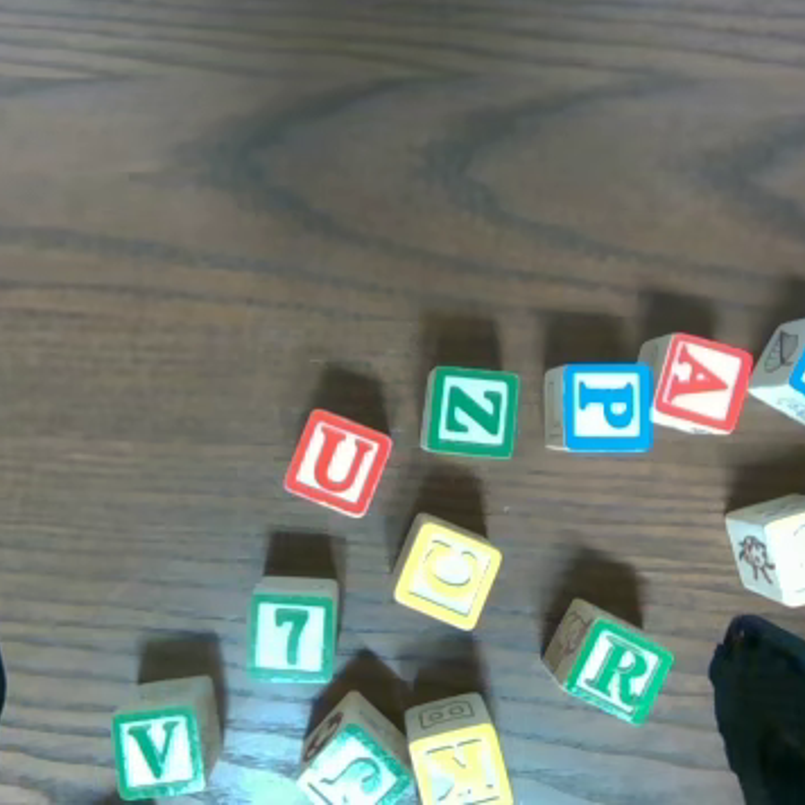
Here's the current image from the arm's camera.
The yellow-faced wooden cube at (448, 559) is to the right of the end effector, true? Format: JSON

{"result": true}

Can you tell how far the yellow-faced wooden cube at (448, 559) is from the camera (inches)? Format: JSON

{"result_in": 10.0}

